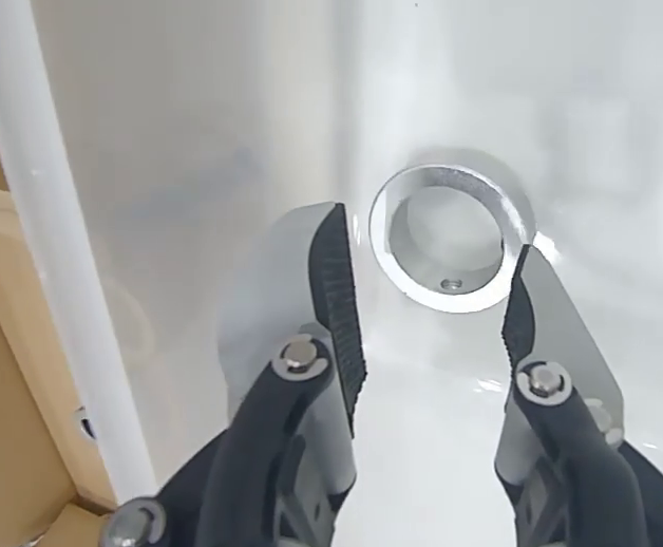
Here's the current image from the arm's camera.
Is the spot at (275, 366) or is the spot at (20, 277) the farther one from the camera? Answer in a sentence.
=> The spot at (20, 277), it's more distant.
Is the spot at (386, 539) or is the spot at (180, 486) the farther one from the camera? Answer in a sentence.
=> The spot at (386, 539), it's more distant.
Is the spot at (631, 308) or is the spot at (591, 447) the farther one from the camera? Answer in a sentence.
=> The spot at (631, 308), it's more distant.
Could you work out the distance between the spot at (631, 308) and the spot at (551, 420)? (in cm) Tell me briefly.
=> Straight line: 8.8 centimetres.
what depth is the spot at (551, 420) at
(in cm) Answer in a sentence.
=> Its depth is about 7.9 centimetres.
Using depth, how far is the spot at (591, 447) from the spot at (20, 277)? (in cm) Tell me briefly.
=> 30.6 centimetres
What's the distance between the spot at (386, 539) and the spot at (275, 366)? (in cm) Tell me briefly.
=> ~21.2 centimetres
